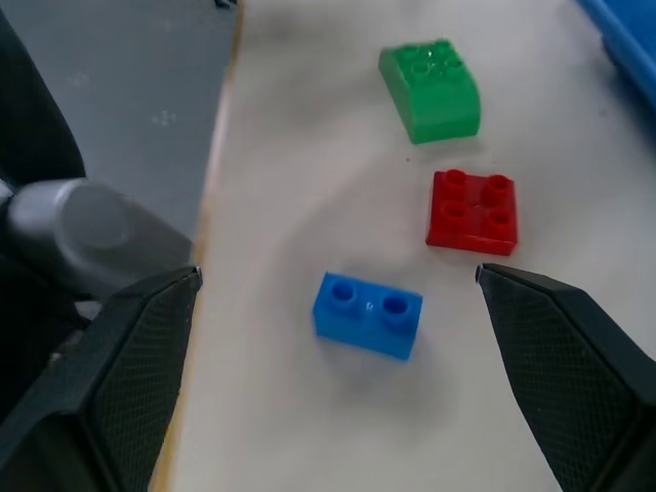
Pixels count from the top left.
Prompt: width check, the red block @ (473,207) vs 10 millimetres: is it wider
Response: yes

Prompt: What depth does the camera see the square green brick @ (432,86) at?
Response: 197 millimetres

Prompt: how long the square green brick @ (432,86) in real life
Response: 54 millimetres

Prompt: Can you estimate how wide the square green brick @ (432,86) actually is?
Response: 38 millimetres

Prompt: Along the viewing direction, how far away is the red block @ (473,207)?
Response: 170 millimetres

